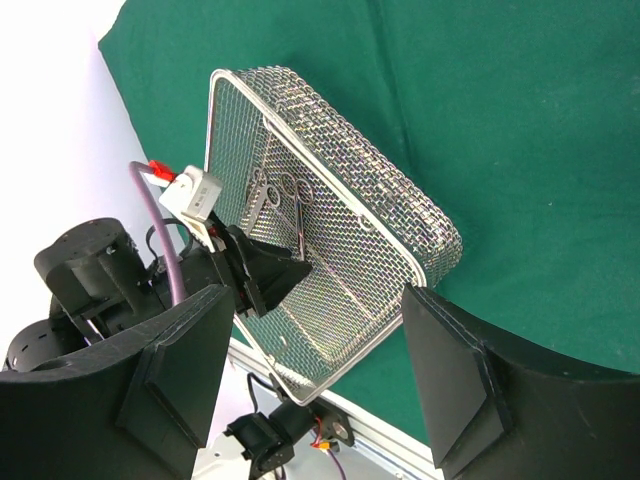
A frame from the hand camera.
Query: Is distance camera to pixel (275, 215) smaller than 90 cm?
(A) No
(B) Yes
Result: B
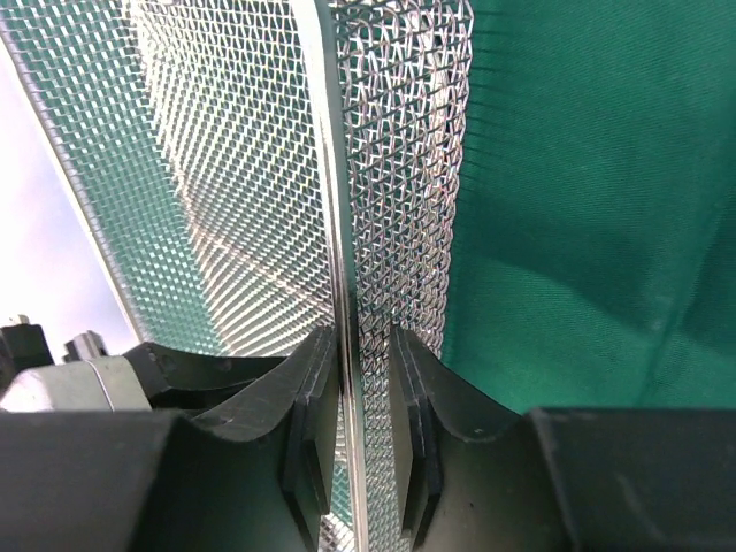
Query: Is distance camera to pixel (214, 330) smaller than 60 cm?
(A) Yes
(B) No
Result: A
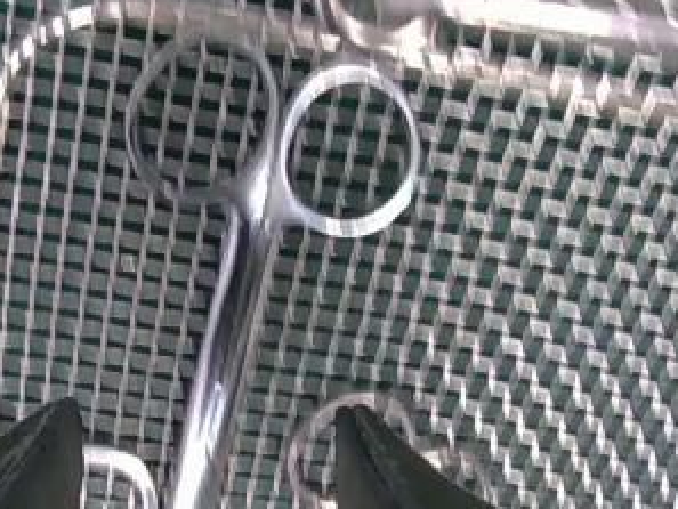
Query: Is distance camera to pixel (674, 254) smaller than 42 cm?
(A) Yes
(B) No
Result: A
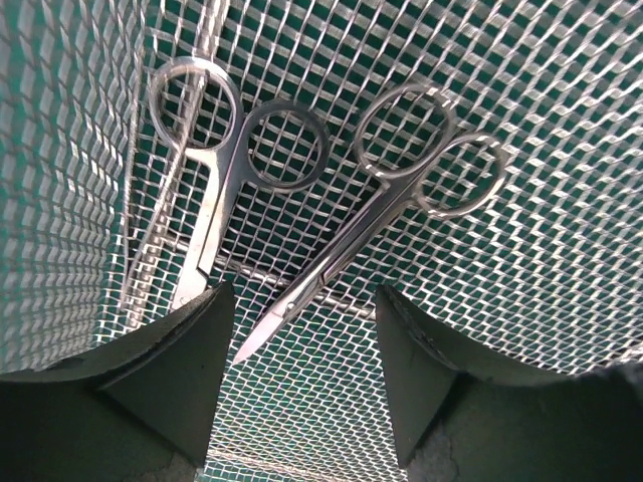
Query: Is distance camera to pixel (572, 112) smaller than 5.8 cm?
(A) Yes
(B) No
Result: B
